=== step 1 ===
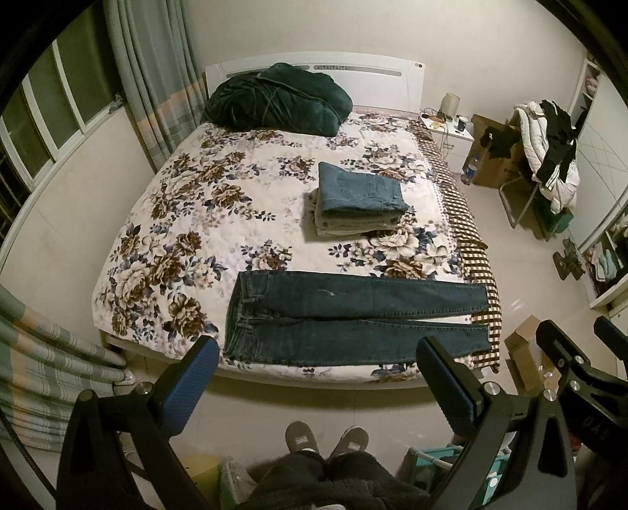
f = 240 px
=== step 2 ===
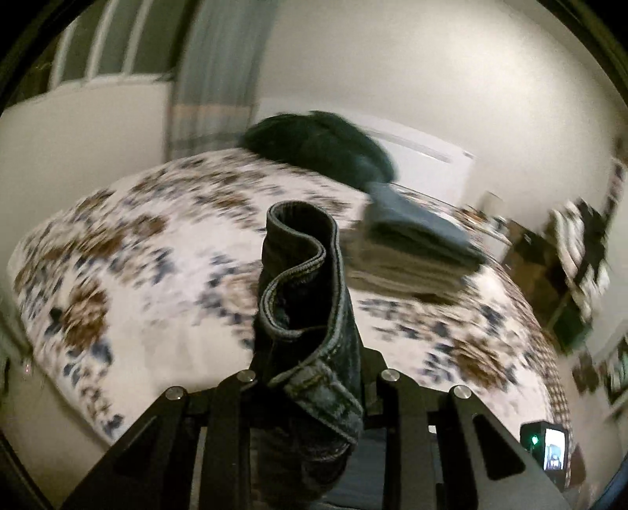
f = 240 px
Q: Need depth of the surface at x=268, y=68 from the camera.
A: 146.6 cm.
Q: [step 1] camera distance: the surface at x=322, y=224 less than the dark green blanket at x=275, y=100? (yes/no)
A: Yes.
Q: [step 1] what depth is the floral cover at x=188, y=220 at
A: 94.5 cm.
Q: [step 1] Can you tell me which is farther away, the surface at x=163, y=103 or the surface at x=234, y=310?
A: The surface at x=163, y=103.
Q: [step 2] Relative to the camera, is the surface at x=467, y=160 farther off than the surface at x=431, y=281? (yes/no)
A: Yes.
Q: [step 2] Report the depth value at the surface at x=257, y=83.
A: 152.6 cm.
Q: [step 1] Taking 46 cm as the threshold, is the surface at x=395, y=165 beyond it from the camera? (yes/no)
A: Yes.
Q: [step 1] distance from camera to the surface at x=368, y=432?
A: 91.3 cm.
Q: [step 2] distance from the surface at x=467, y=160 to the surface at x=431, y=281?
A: 165.3 cm.
